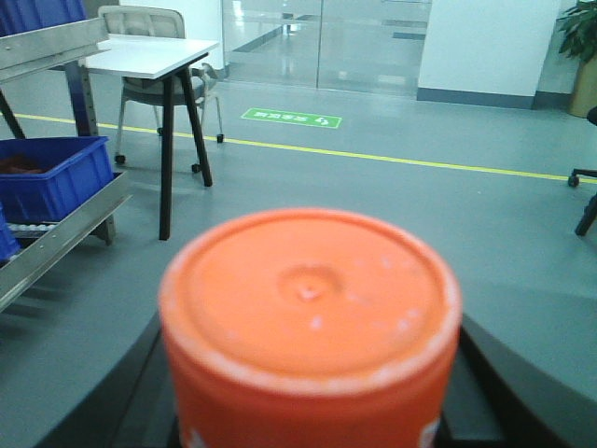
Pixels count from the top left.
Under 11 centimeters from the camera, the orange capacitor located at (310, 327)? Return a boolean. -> true
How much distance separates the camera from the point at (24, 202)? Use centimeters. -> 145.7 centimeters
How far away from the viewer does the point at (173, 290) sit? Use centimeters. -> 7.9 centimeters
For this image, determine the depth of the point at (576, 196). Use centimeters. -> 231.0 centimeters
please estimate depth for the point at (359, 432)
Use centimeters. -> 6.7 centimeters
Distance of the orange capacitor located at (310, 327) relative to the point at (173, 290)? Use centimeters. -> 2.4 centimeters
